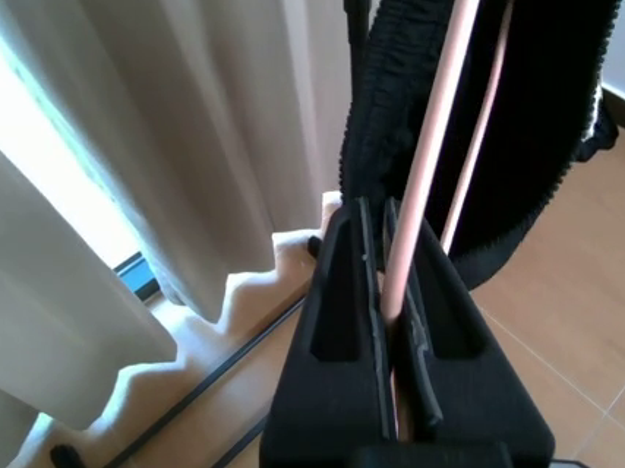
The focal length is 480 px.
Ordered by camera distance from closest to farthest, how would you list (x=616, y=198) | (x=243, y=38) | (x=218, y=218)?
(x=243, y=38), (x=218, y=218), (x=616, y=198)

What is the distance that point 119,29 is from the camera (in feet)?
2.08

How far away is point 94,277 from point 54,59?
385 millimetres

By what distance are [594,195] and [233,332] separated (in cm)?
109.1

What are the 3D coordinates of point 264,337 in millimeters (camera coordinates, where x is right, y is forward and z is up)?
(-117, 1164, -252)

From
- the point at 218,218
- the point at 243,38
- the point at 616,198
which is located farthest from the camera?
the point at 616,198

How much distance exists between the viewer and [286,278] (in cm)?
126.3

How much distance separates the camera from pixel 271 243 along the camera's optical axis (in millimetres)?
1162

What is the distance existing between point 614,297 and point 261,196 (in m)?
0.91

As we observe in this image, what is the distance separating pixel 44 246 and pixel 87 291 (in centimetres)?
13.6

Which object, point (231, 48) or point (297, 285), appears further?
point (297, 285)

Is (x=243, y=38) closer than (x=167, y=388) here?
Yes

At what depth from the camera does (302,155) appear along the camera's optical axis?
97.7 centimetres

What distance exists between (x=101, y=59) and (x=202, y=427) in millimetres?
785

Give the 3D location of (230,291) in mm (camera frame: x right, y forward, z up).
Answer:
(-213, 1259, -152)

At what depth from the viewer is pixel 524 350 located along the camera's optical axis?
1099 mm

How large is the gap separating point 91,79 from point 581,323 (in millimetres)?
1146

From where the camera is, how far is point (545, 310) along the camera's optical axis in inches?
45.28

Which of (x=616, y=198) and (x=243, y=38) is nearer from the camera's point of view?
(x=243, y=38)

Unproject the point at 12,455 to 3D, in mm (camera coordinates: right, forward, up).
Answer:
(-645, 1049, -479)

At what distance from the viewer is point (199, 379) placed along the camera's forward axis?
1.13 m

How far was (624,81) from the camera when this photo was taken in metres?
1.41

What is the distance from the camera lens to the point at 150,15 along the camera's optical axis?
644mm
